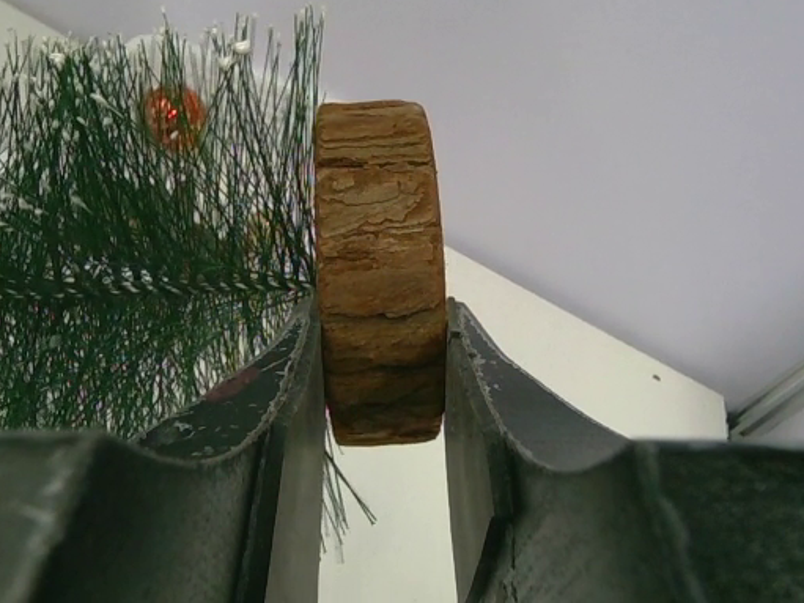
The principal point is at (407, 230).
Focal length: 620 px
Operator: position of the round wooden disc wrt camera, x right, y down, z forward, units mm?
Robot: -5, 7, 125
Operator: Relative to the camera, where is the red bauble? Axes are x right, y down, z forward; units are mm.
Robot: -60, -30, 158
